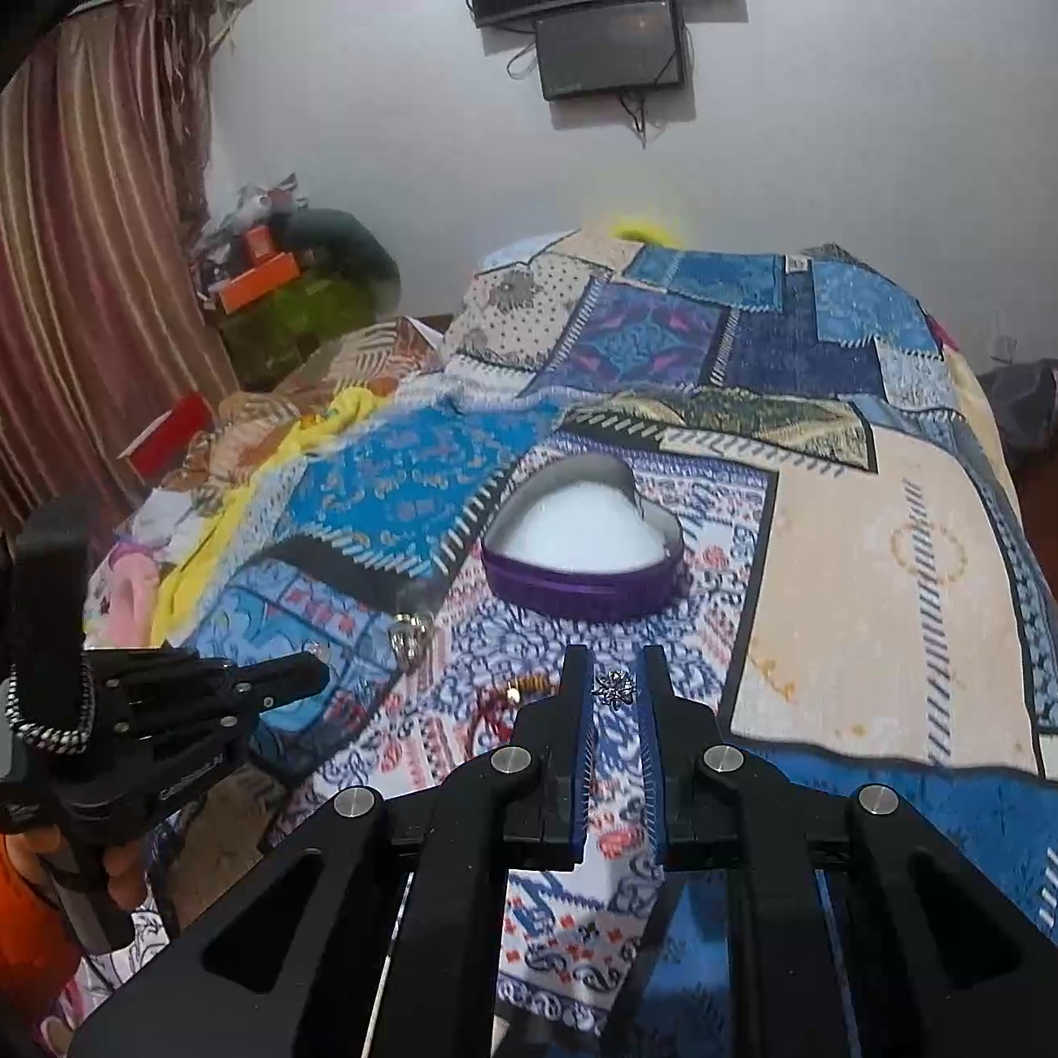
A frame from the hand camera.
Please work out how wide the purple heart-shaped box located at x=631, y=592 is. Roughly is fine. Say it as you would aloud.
Ten centimetres
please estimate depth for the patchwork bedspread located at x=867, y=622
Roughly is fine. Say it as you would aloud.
Twenty-three centimetres
